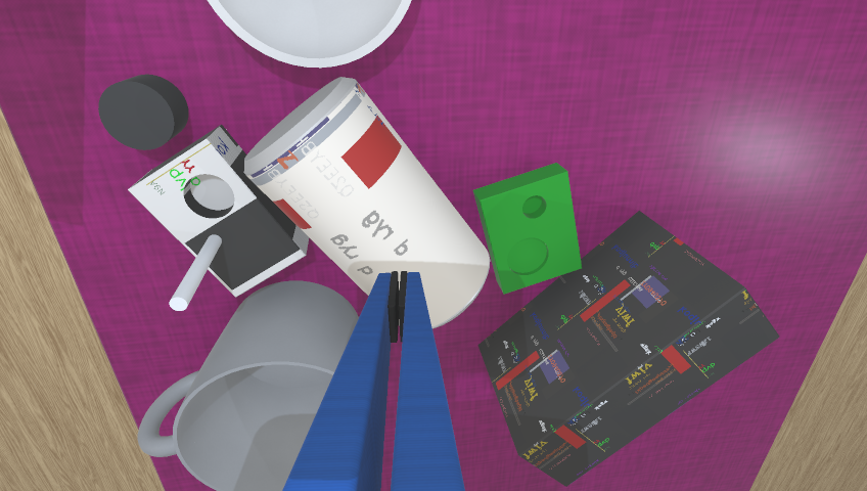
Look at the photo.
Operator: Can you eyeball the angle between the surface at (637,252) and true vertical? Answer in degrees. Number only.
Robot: 0
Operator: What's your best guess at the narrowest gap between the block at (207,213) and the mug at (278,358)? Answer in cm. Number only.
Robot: 1
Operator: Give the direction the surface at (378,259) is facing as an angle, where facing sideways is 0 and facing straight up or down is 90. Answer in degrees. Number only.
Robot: 79
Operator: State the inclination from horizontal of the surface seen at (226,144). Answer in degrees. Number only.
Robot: 90
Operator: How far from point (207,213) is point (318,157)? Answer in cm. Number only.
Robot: 8
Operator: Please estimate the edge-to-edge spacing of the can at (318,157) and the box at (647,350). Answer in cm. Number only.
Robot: 7
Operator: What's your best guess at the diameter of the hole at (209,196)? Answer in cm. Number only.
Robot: 2
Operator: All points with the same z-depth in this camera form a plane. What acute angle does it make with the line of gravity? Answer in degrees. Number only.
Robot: 61
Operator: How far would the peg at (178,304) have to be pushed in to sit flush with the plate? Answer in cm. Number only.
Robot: 6
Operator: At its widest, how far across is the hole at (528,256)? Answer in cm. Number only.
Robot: 3
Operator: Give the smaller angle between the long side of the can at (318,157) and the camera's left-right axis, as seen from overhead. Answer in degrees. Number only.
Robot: 54
